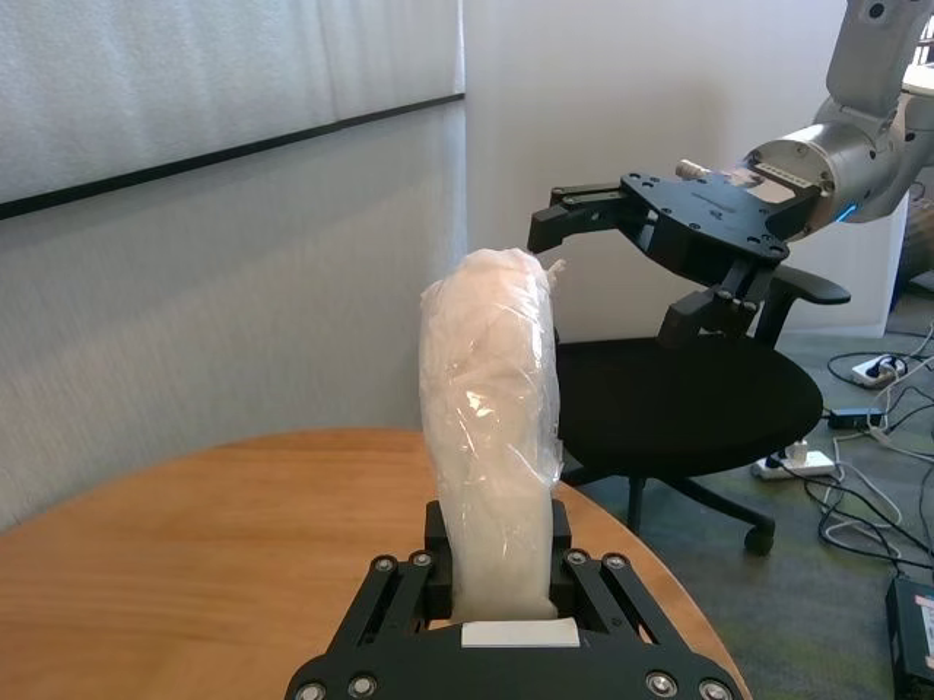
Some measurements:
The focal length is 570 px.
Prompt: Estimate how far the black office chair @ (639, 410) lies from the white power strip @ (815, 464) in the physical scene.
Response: Measured in 3D, the distance from the white power strip @ (815, 464) to the black office chair @ (639, 410) is 0.865 metres.

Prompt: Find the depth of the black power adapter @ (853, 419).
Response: Relative to the camera, the black power adapter @ (853, 419) sits at a depth of 1.691 metres.

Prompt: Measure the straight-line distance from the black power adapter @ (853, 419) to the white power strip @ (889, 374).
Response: A straight line from the black power adapter @ (853, 419) to the white power strip @ (889, 374) would be 0.331 metres long.

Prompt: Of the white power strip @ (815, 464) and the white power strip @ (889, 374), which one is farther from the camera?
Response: For the white power strip @ (889, 374) versus the white power strip @ (815, 464), the deeper object is the white power strip @ (889, 374).

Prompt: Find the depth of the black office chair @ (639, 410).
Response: The camera is separated from the black office chair @ (639, 410) by 0.974 metres.

